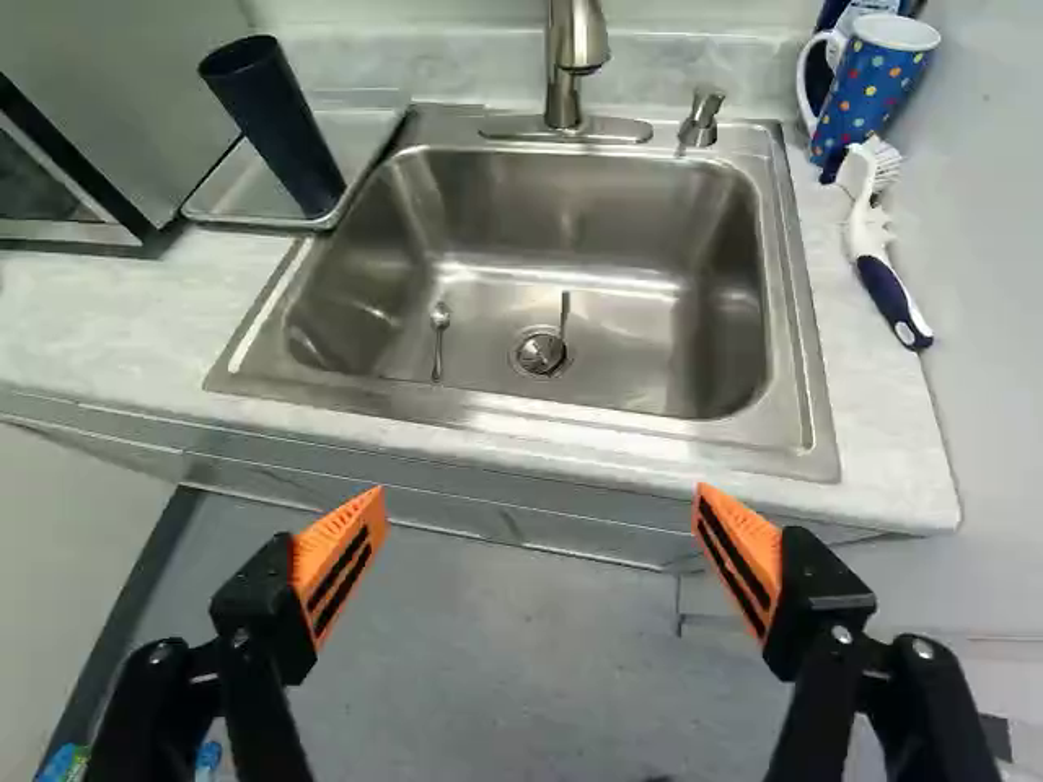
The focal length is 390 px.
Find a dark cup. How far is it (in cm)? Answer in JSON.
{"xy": [248, 74], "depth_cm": 38.0}
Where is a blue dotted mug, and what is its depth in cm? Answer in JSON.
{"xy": [877, 65], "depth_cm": 39.4}
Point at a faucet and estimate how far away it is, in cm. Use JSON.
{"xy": [577, 31], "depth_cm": 32.6}
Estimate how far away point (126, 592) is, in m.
1.076
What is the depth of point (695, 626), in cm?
101.9
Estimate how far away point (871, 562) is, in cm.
38.6
